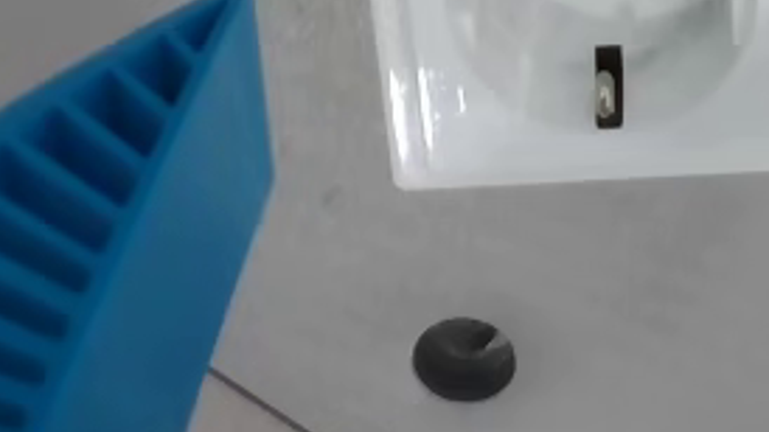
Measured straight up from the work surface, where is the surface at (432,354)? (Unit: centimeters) 0.0 cm.
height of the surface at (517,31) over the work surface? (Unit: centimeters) 4.2 cm.
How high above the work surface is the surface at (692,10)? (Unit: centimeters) 4.0 cm.
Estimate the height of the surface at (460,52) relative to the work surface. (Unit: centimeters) 5.0 cm.
